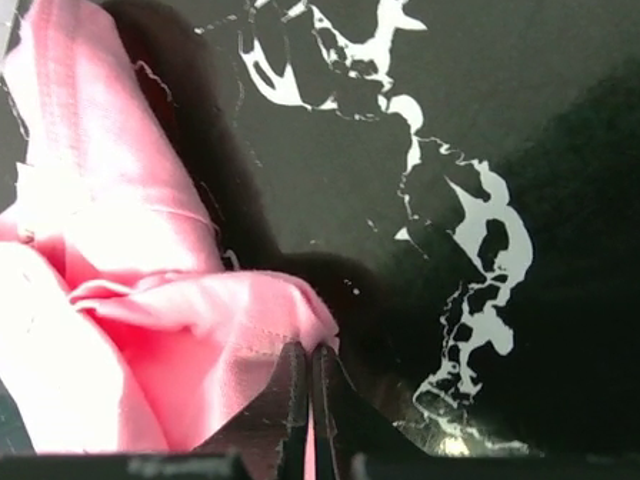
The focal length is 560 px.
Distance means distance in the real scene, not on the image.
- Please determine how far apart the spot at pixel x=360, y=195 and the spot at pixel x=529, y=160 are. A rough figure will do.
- 4 cm
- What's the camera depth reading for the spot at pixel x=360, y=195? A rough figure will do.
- 14 cm
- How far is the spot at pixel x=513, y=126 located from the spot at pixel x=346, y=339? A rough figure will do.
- 7 cm
